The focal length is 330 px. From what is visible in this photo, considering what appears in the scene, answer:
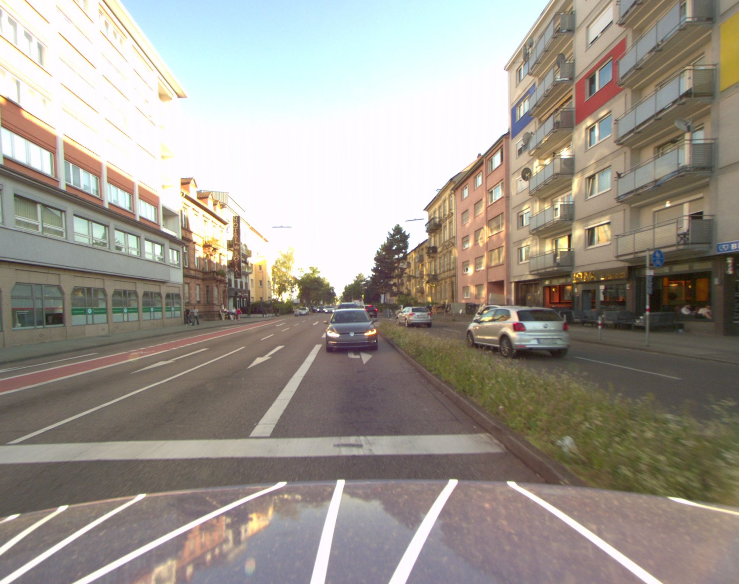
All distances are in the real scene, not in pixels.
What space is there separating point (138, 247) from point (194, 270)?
403 inches

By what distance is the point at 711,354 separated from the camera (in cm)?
1051

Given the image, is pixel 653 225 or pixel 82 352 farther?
pixel 653 225

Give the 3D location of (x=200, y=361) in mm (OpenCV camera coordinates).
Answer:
(-5877, 2395, 10843)

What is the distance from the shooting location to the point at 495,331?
10312 mm

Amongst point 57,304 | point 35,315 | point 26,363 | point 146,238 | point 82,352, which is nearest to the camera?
point 26,363

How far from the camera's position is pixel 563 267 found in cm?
2156

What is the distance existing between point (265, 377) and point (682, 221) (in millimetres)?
18612

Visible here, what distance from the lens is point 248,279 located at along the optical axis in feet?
177

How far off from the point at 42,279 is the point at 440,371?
20.7 m

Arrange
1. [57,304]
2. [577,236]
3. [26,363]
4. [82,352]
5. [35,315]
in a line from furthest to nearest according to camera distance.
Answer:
[577,236] > [57,304] > [35,315] > [82,352] > [26,363]

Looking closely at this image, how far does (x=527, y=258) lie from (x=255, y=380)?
25.5 m

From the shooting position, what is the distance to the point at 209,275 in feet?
119

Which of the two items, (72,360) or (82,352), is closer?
(72,360)

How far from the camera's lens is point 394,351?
1130 cm

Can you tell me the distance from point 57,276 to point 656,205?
3035 centimetres

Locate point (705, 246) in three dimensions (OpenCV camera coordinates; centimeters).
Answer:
(1279, -169, 1413)

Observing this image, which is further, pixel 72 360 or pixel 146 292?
pixel 146 292

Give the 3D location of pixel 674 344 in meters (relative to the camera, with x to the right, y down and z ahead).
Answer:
(10.74, 1.91, 12.73)

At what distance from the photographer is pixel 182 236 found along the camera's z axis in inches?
1235

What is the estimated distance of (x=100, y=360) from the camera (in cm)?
1152

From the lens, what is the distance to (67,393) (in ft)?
22.3

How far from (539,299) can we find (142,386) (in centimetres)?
2654
